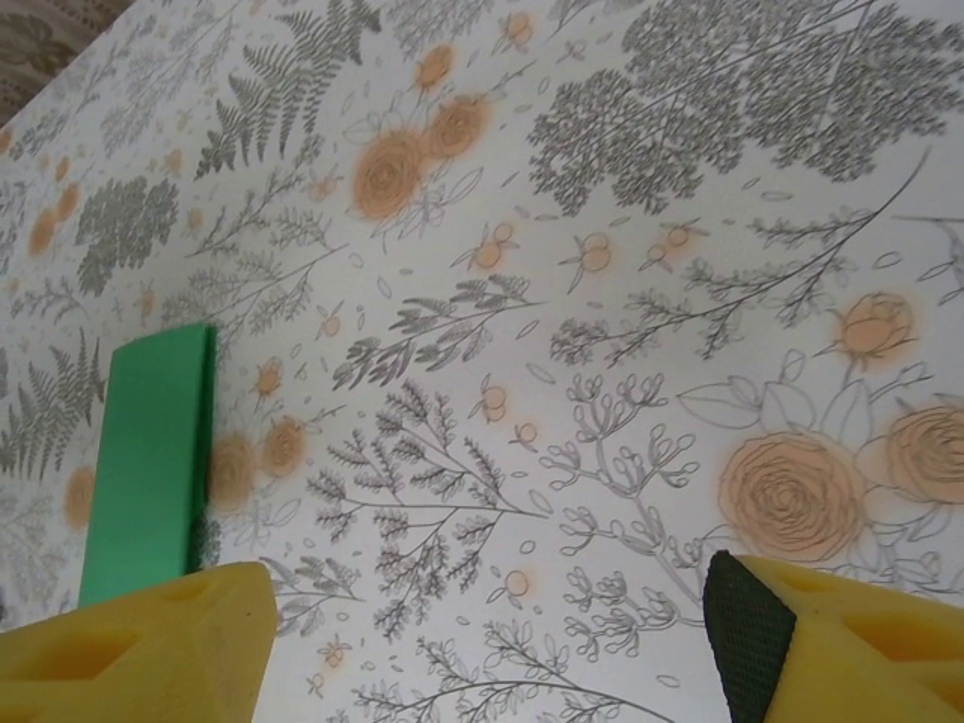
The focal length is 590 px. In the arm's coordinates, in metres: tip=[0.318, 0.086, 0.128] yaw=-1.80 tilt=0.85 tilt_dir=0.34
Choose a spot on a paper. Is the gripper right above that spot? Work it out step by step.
Paper: at (151, 452)
Where the gripper would land: (676, 543)
Gap right in the picture ~ -0.280 m
Gap up in the picture ~ 0.044 m
Picture right, in the arm's axes = (cos(yaw), sin(yaw)) = (cos(-1.80), sin(-1.80)) = (-0.227, -0.974)
Picture up, in the arm's axes = (-sin(yaw), cos(yaw)) = (0.974, -0.227)
Move = gap right * picture right + gap up * picture up = -0.280 * (-0.227, -0.974) + 0.044 * (0.974, -0.227) = (0.106, 0.263) m
New position = tip + move = (0.318, 0.086) + (0.106, 0.263) = (0.424, 0.349) m
Distance to move = sqrt(0.106**2 + 0.263**2) = 0.284 m
Lined up (within 0.02 m)? 0.284 >= 0.02, so no
